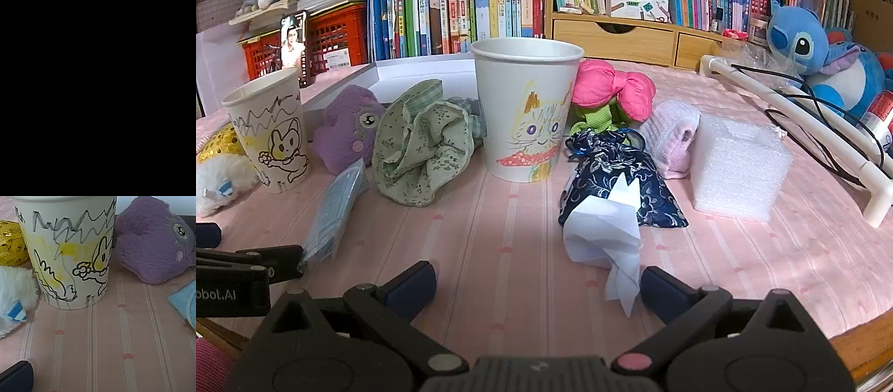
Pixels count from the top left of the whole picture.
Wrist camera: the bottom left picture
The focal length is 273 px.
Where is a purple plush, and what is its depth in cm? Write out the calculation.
Position in the image: (154, 241)
Edge pixels: (122, 211), (182, 273)
Apparent size = √((182 - 122)² + (273 - 211)²) = 86 px
Physical size ≈ 7.1 cm
Depth = focal length × physical size / apparent size = 273 × 7.1 / 86 = 22.5 cm
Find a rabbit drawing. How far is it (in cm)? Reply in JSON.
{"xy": [101, 259], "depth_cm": 17.8}
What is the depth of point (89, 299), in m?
0.19
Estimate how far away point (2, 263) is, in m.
0.17
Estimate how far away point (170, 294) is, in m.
0.20
